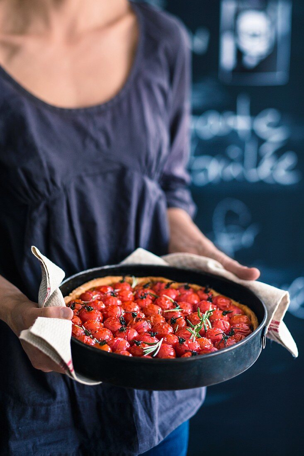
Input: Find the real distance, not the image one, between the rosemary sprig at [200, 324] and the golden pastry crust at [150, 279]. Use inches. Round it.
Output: 7 in.
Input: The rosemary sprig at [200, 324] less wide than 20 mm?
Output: Nope.
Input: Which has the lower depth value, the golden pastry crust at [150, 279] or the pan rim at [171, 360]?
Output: The pan rim.
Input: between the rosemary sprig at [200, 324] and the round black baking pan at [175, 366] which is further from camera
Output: The rosemary sprig.
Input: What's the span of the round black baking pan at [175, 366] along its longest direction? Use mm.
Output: 239 mm.
